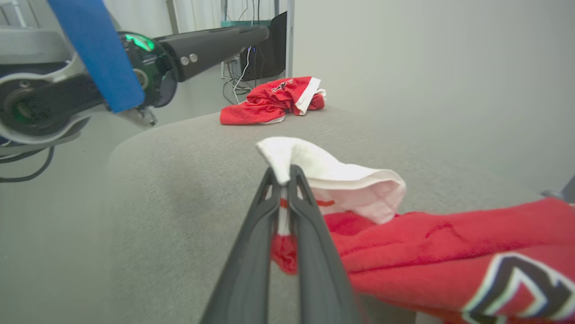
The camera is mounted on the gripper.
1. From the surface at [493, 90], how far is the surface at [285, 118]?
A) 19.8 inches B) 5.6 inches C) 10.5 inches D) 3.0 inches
A)
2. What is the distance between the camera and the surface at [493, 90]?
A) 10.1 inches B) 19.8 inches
B)
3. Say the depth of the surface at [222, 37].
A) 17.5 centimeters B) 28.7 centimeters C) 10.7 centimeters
A)
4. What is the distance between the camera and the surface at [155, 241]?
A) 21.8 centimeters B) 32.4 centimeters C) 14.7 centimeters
A)
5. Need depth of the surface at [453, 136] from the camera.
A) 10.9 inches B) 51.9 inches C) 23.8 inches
C)
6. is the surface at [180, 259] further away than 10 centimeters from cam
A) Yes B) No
A)
